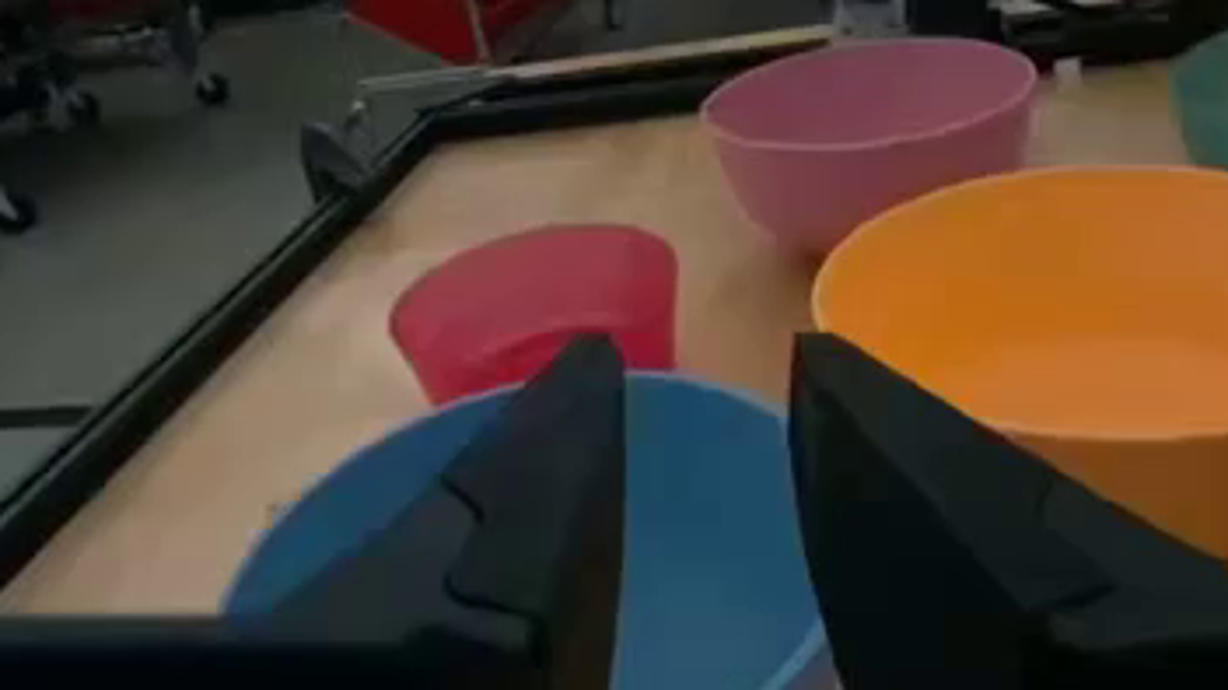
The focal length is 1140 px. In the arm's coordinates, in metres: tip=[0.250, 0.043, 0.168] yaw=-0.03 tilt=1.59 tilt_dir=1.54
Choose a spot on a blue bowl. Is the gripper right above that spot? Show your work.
Blue bowl: pixel (708, 562)
Spot straight below the gripper: below the image
Gap right in the image ≈ -0.012 m
Gap up in the image ≈ 0.181 m
Image right, in the arm's axes = (cos(yaw), sin(yaw)) = (cos(-0.03), sin(-0.03)) = (1.000, -0.030)
Image up, in the arm's axes = (-sin(yaw), cos(yaw)) = (0.030, 1.000)
Move = gap right × image right + gap up × image up = -0.012 × (1.000, -0.030) + 0.181 × (0.030, 1.000) = (-0.007, 0.181) m
Target = tip + move = (0.250, 0.043) + (-0.007, 0.181) = (0.243, 0.224) m
Distance to move = √((-0.007)² + 0.181²) = 0.181 m
Lined up (within 0.02 m)? 0.181 ≥ 0.02, so no
